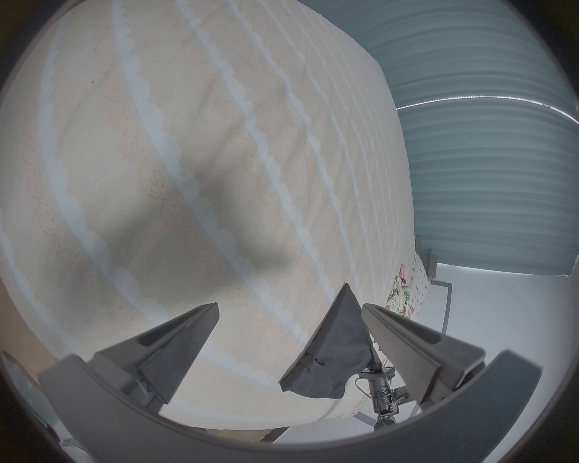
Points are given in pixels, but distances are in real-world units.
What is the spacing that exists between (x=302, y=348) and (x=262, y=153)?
0.836 ft

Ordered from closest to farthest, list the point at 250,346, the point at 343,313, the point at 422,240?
the point at 250,346 → the point at 343,313 → the point at 422,240

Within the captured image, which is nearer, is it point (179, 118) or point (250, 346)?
point (179, 118)

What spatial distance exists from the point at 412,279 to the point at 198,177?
154.3cm

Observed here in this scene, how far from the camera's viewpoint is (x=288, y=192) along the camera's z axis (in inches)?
6.30

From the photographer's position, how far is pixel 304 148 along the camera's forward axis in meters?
0.170

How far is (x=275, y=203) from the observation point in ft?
0.491

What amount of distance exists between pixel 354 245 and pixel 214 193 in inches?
9.64

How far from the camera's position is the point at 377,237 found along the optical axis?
365mm

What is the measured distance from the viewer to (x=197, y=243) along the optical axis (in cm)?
10.5

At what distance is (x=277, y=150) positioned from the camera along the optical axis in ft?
0.478

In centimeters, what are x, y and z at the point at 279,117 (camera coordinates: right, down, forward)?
(-1.0, -12.1, 14.2)

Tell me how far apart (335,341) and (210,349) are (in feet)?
0.658

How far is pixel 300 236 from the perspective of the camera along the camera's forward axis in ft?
0.578

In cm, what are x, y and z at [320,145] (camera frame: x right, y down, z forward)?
(4.1, -11.3, 18.8)

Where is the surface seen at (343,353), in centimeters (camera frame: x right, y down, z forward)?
(10.5, 23.3, 24.5)

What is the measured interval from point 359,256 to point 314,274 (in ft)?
0.469

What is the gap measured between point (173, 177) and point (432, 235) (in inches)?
82.80

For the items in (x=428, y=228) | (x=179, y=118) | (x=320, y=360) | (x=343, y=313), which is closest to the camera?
(x=179, y=118)

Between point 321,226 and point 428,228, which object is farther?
point 428,228

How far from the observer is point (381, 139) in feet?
1.263

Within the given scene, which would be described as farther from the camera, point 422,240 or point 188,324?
point 422,240

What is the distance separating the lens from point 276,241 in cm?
15.5
